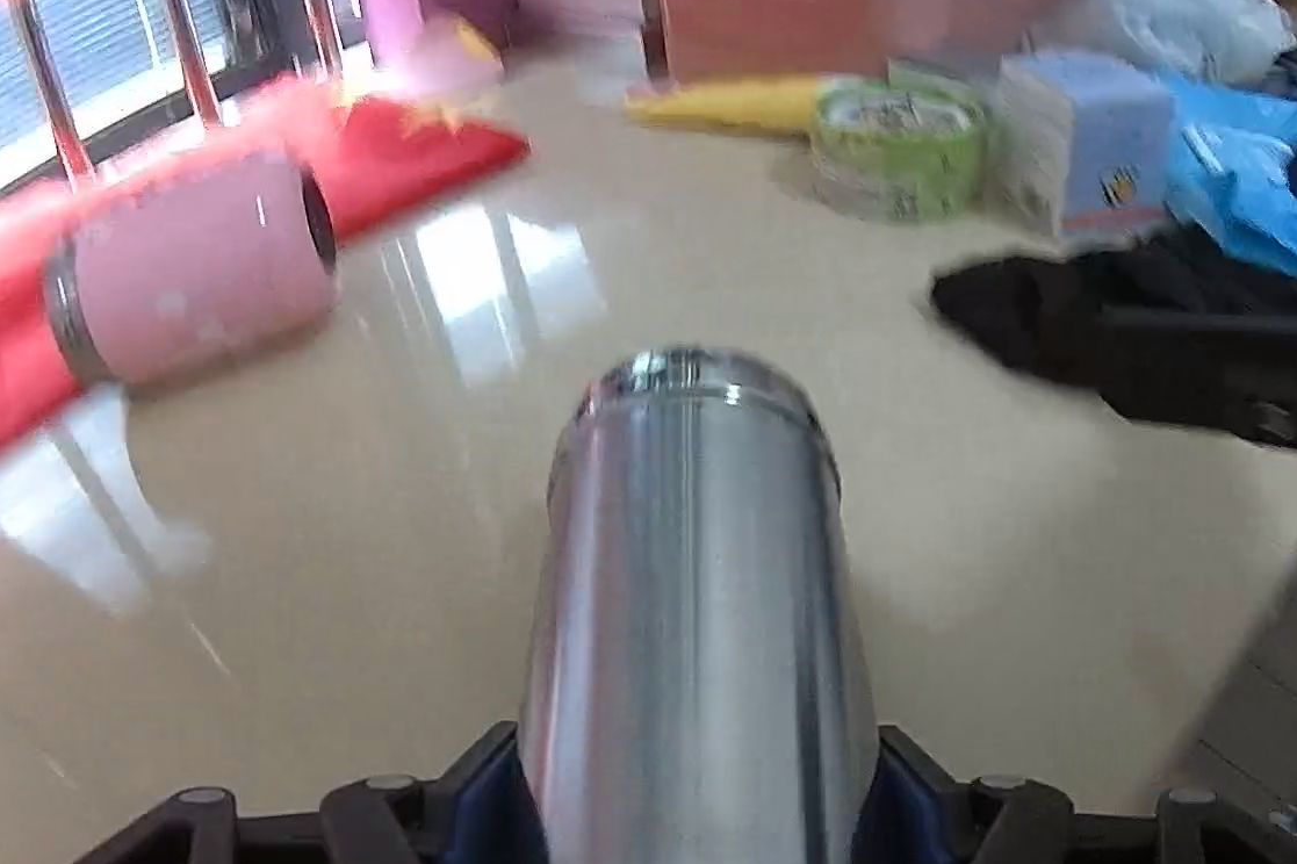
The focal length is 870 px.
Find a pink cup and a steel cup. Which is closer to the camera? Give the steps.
Pink cup: pixel (189, 285), depth ≈ 28.2 cm
Steel cup: pixel (694, 639), depth ≈ 11.7 cm
Compare the depths: 11.7 < 28.2
Closer to the camera: steel cup
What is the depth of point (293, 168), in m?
0.298
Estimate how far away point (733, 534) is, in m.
0.129
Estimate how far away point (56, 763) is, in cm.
18.4
